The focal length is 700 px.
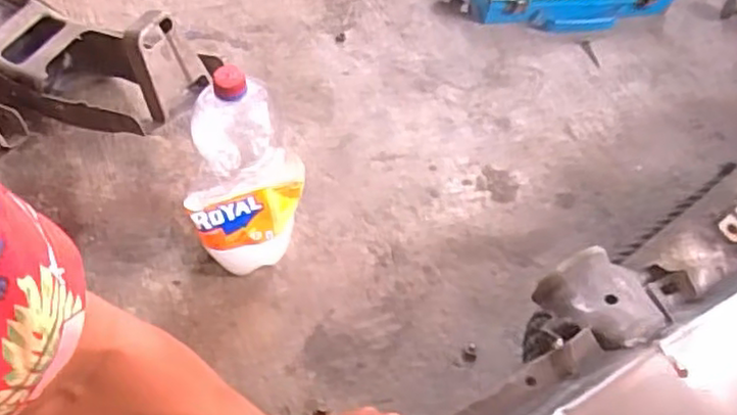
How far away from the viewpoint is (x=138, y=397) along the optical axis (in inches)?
15.19

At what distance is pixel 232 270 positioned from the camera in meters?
0.846

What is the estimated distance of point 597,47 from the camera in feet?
4.061

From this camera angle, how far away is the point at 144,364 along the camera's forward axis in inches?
15.16

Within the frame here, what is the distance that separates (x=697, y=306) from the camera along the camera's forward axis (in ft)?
2.416

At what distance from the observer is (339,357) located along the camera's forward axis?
0.834 metres

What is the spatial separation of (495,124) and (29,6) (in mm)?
717

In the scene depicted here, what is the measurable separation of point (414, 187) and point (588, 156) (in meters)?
0.276

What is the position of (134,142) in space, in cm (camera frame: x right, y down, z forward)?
(-33.0, -9.1, 94.4)

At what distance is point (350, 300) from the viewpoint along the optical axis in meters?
0.879

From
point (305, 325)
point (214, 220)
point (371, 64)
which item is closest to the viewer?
point (214, 220)

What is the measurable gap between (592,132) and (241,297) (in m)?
0.596

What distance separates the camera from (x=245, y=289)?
857 millimetres

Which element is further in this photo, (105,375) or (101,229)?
(101,229)

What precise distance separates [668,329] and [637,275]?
79 mm

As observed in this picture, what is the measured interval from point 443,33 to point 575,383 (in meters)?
0.691

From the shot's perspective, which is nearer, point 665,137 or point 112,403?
point 112,403

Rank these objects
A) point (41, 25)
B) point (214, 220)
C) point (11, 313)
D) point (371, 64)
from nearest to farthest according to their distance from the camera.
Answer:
point (11, 313) → point (214, 220) → point (41, 25) → point (371, 64)

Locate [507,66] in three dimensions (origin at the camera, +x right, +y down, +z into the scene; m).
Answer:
(0.212, -0.224, 1.165)

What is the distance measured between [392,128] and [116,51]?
1.369 feet

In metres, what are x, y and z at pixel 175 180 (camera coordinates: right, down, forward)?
(-0.264, -0.036, 0.922)

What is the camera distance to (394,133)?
1032 millimetres

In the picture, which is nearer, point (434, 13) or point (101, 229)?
point (101, 229)
